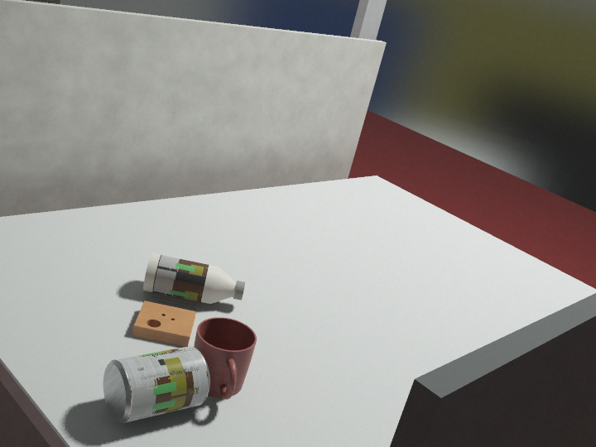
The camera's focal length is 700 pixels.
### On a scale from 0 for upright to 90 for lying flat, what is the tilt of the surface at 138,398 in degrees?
21

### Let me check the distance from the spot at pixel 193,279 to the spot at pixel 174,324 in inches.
4

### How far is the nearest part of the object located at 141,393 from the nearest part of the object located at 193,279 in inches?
8

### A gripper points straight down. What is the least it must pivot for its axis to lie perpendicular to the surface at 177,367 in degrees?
26

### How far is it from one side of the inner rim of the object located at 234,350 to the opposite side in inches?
3

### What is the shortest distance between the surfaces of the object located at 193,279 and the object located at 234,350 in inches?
5

